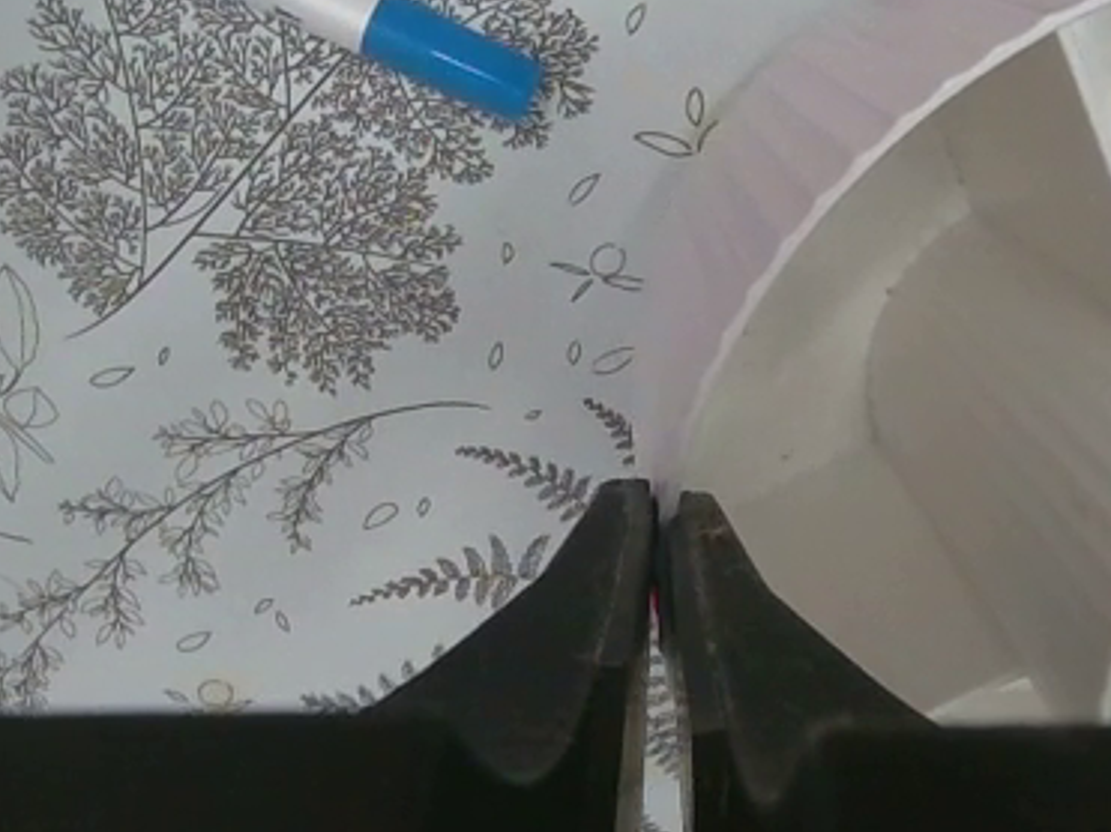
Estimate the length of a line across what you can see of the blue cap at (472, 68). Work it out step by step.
Physical size ≈ 3.1 cm
Endpoints: (368, 18), (533, 97)
Apparent size = √((533 - 368)² + (97 - 18)²) = 183 px
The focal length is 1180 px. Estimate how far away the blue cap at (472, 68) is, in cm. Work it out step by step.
Depth = focal length · physical size / apparent size = 1180 · 3.1 / 183 = 20.0 cm
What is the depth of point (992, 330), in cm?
16.0
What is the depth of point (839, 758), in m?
0.033
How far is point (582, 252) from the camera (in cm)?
22.9
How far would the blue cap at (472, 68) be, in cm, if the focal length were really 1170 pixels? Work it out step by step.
Depth = focal length · physical size / apparent size = 1170 · 3.1 / 183 = 19.8 cm
